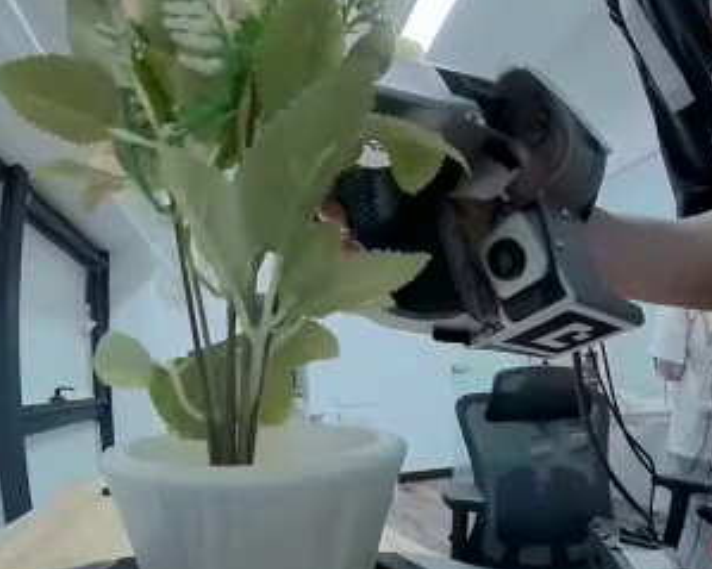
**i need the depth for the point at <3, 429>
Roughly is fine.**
71 cm

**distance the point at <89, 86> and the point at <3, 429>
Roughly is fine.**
127 cm

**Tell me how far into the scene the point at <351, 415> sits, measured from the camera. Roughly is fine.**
306 cm

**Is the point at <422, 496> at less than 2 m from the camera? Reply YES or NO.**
NO

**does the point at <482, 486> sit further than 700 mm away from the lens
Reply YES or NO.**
YES

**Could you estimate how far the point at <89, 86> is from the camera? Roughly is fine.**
9 cm

